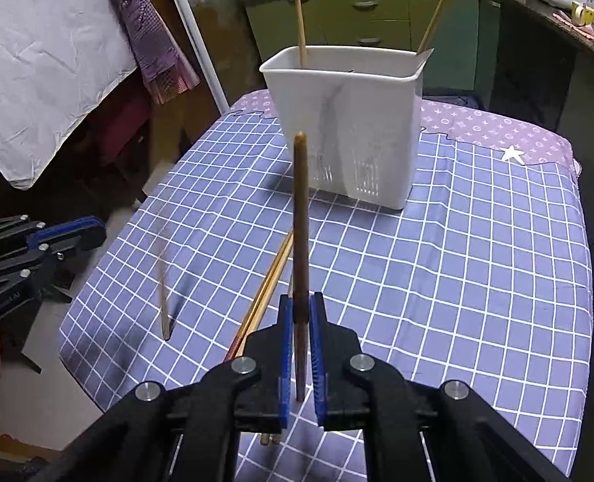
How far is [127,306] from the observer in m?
0.322

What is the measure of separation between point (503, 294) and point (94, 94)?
130.0 cm

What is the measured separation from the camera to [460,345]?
22.5 cm

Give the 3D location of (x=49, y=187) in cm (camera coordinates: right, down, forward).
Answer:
(-136.9, -28.4, 126.7)

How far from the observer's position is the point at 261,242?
335 mm

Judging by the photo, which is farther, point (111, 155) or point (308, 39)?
point (308, 39)

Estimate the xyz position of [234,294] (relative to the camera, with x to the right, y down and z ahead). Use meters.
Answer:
(-0.063, 0.054, 0.304)

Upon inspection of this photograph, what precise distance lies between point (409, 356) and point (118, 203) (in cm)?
190.2

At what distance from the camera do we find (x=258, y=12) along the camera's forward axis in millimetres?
1325

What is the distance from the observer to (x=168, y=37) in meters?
0.970

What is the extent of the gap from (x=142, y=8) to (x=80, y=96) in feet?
1.378

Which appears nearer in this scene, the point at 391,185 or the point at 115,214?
the point at 391,185

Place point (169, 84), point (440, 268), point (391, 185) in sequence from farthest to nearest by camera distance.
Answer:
point (169, 84)
point (391, 185)
point (440, 268)

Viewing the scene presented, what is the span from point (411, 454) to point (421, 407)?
21mm

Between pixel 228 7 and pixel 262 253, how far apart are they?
4.962 feet

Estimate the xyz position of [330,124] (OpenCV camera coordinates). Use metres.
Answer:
(0.031, -0.107, 0.266)

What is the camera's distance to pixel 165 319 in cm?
30.2

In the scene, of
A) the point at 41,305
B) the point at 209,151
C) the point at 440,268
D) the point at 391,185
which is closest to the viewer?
the point at 440,268

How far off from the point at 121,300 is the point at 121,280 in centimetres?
3.1

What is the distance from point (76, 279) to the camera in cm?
139.6

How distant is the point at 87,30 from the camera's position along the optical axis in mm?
735

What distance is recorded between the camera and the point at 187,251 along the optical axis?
13.82 inches

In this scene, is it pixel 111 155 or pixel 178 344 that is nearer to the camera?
pixel 178 344
